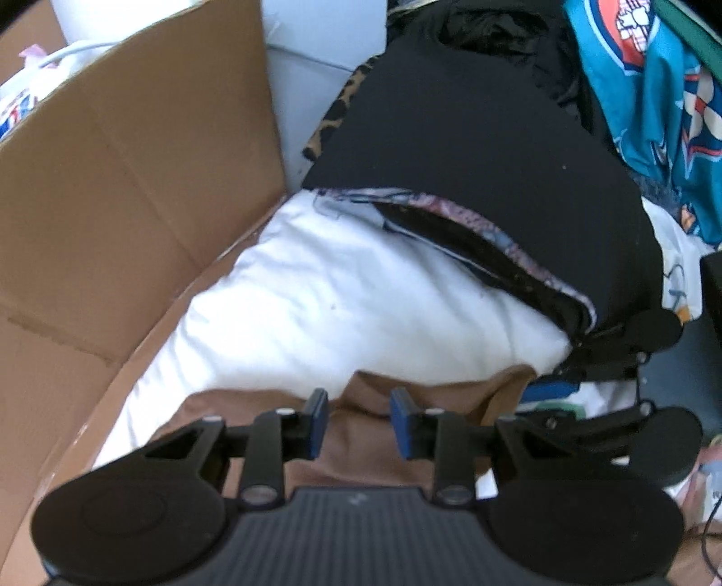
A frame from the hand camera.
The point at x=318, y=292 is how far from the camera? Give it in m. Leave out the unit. 0.257
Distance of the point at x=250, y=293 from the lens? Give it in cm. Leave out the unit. 25.6
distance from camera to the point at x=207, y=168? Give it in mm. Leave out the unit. 197
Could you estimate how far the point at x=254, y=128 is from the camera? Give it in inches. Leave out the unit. 8.1
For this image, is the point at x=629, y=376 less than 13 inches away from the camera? Yes
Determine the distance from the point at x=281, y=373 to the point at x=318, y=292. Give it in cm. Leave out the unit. 6.9
